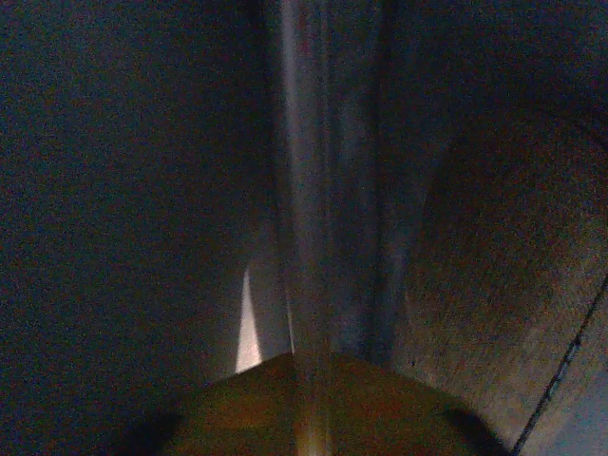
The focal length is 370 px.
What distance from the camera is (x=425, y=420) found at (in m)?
0.06

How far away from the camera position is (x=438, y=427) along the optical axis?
6.1 cm

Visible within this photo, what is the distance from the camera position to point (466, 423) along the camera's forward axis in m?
0.06

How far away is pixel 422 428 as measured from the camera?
5.8 centimetres

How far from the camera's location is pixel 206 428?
0.06 m

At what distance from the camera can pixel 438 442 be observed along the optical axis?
60mm

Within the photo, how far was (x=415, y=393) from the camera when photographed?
0.240 ft
